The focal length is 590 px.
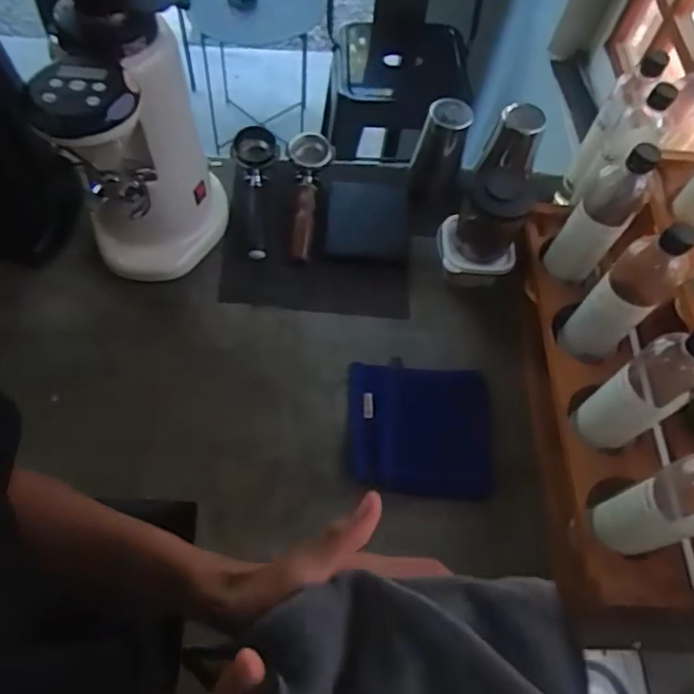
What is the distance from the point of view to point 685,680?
0.727m

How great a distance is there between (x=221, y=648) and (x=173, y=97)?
2.077ft

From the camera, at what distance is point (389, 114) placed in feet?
4.406

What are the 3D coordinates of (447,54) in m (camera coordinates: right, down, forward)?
(0.245, -0.716, 1.456)

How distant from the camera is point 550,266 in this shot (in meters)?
0.843

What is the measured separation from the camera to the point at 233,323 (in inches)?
34.44

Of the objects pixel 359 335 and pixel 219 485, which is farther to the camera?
pixel 359 335

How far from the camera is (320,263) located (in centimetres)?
91.6

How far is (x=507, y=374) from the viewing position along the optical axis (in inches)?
33.03

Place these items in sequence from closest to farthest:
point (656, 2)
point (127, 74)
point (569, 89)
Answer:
point (127, 74), point (656, 2), point (569, 89)

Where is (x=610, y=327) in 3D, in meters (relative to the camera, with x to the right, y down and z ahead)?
(0.323, -0.024, 0.747)

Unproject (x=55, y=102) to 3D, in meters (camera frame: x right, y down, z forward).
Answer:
(-0.297, -0.248, 0.582)

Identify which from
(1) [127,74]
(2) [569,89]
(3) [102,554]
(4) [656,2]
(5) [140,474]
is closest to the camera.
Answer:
(3) [102,554]

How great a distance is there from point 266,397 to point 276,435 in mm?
57

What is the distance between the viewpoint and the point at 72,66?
0.602 meters

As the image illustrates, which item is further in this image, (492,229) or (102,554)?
(492,229)

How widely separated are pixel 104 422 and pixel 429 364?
18.07 inches

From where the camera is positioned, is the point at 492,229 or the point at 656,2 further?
the point at 656,2

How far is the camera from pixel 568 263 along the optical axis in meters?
0.813

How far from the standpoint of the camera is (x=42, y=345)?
0.814 m

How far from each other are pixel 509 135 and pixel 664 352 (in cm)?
47.3

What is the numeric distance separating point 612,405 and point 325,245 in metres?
0.511

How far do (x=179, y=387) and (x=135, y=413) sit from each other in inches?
2.76
